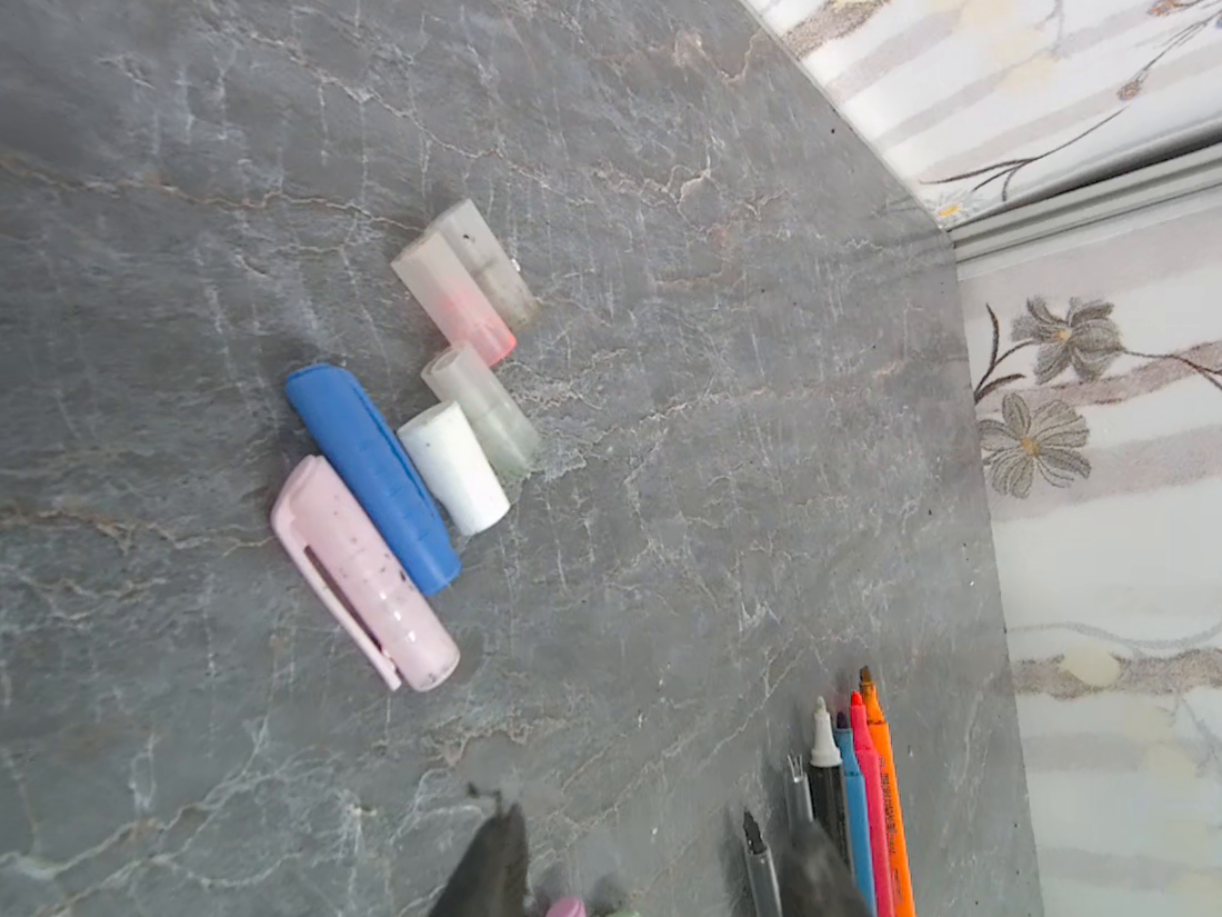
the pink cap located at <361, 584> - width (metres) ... 0.018
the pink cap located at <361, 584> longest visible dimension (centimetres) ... 5.5
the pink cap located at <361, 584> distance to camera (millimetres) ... 164
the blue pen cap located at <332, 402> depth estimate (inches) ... 6.5
